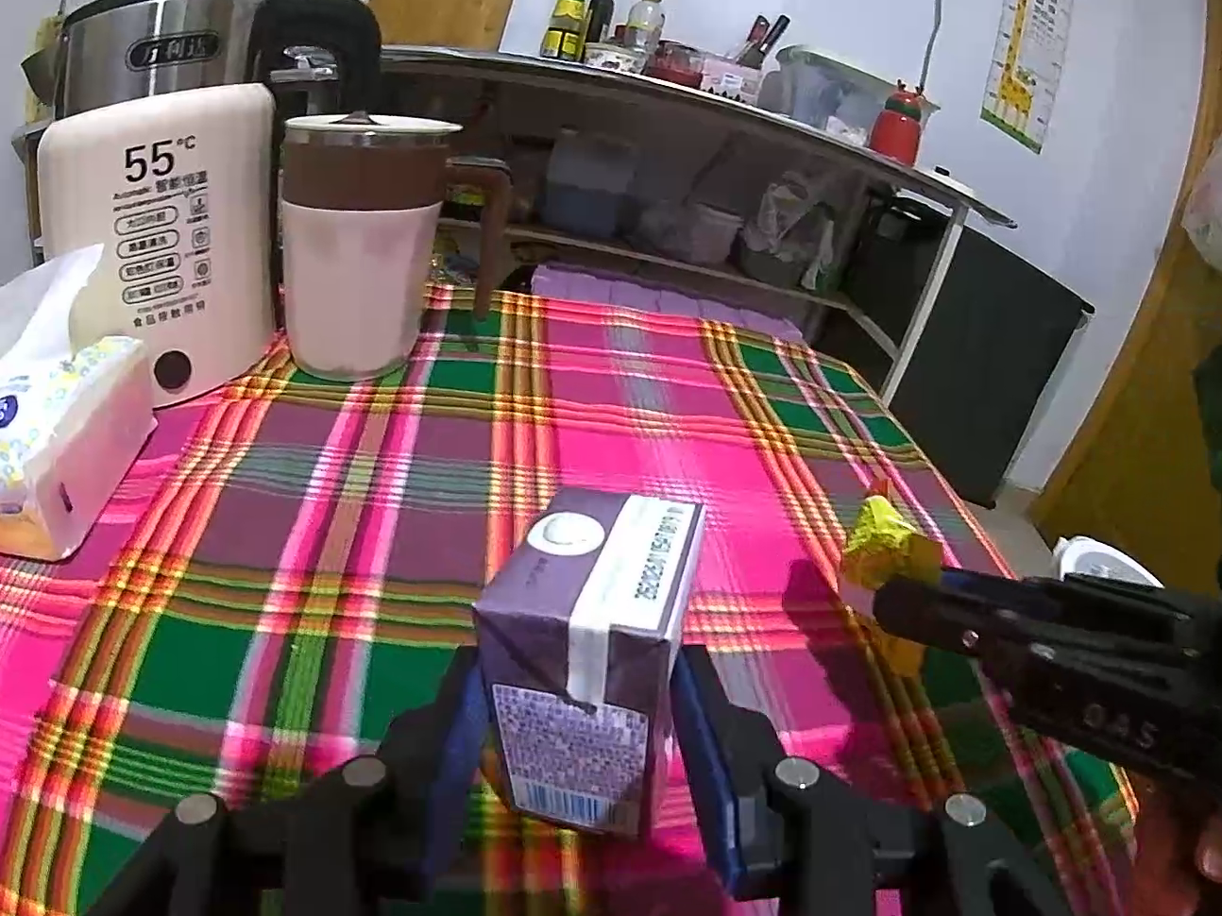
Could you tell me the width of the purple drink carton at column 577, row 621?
4 centimetres
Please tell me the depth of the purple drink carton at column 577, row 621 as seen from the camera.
10 centimetres
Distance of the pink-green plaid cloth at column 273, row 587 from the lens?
18 centimetres
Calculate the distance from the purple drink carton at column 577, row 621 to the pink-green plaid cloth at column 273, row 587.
13 centimetres
